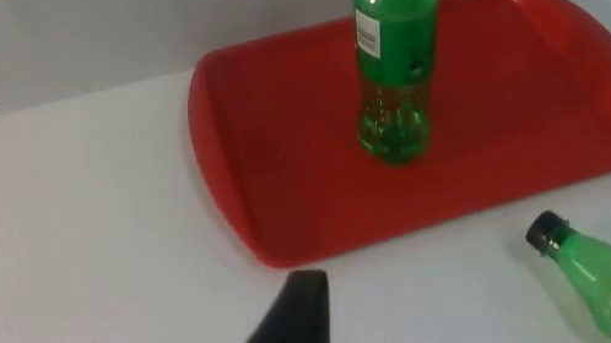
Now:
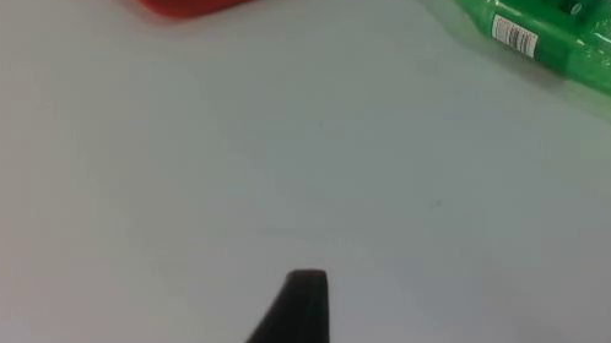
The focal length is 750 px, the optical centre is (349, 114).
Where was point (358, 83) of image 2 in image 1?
out of view
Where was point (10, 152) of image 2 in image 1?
out of view
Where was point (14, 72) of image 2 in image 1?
[117, 313]
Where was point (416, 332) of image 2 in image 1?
out of view
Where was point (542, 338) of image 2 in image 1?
out of view
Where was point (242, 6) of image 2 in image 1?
[348, 255]
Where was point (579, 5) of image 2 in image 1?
out of view
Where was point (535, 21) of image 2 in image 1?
out of view
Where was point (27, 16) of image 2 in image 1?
[137, 244]
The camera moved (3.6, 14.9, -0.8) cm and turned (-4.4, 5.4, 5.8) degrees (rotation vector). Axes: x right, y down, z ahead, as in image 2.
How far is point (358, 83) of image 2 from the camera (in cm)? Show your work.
In image 1: out of view, so can't triangulate
Depth ≈ 52.7 cm
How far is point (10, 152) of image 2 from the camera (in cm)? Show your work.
In image 1: out of view, so can't triangulate
Depth ≈ 49.3 cm
